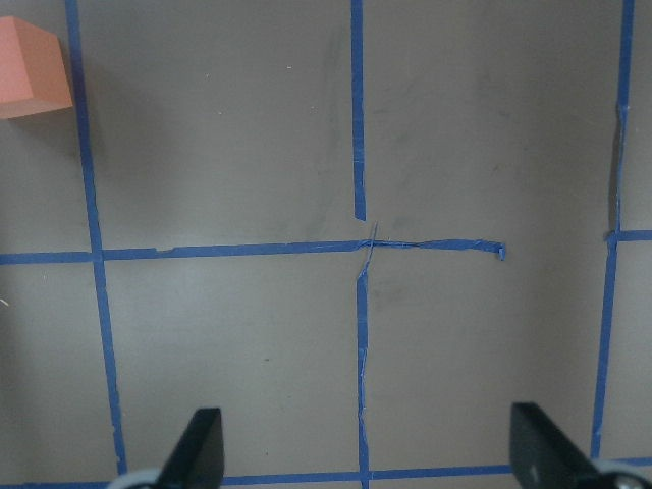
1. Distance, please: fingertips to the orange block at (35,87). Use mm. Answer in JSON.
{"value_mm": 354}
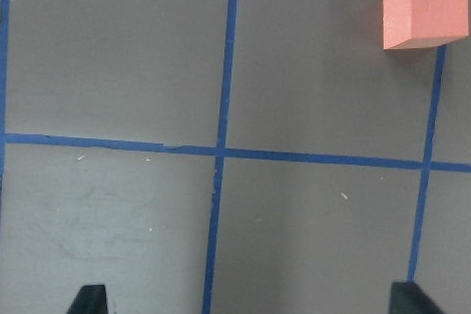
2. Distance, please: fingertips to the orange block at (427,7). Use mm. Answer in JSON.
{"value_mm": 420}
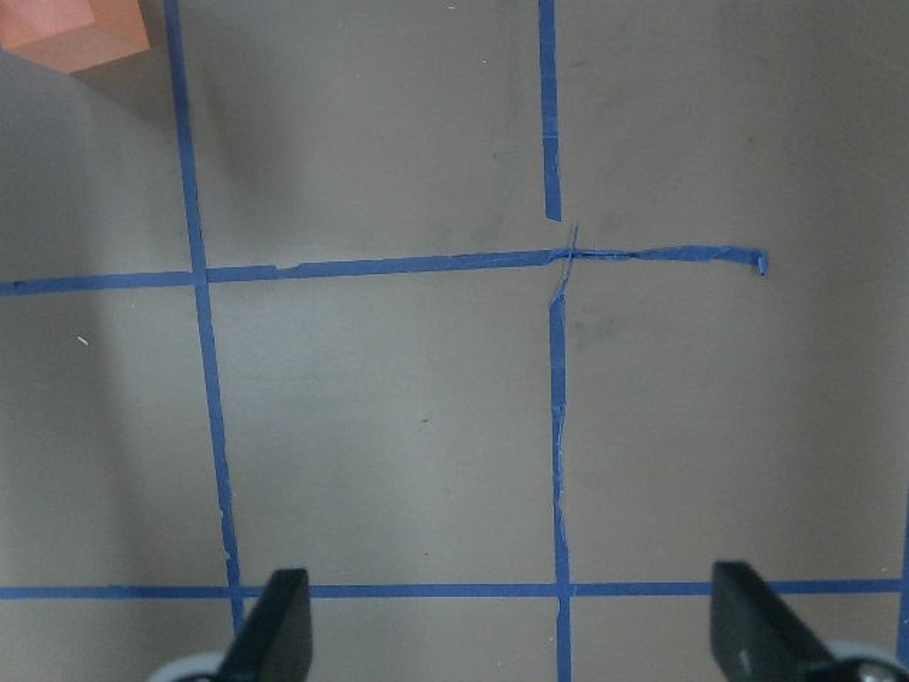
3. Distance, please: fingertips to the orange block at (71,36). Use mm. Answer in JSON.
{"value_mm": 399}
